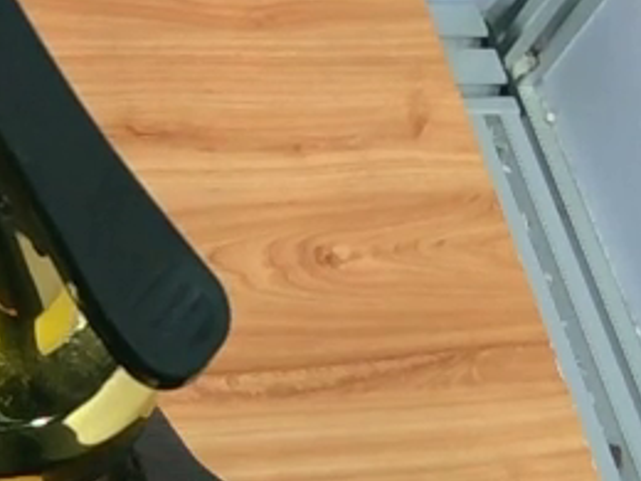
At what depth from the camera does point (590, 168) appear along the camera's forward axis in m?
0.558

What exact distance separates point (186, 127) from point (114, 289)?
36.8cm

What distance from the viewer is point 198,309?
9.4cm

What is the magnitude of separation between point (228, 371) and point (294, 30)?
0.582 ft

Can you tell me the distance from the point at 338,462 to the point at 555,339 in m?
0.132

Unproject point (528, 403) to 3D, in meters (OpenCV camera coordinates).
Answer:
(0.075, 0.062, 0.435)

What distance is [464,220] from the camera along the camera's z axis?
1.549 feet

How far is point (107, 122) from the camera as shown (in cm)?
43.9

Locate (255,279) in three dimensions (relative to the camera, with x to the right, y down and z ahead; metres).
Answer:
(-0.027, 0.015, 0.422)

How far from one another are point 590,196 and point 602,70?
6.0 centimetres

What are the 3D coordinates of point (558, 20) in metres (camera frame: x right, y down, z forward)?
(0.109, -0.106, 0.559)

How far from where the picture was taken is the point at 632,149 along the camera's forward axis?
531 mm

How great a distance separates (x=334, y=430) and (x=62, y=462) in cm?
30.7

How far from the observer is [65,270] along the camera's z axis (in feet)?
0.288

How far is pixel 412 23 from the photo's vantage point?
1.721 ft

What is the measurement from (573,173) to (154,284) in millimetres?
492

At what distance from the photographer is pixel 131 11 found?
1.555ft

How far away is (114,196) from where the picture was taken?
0.294 feet
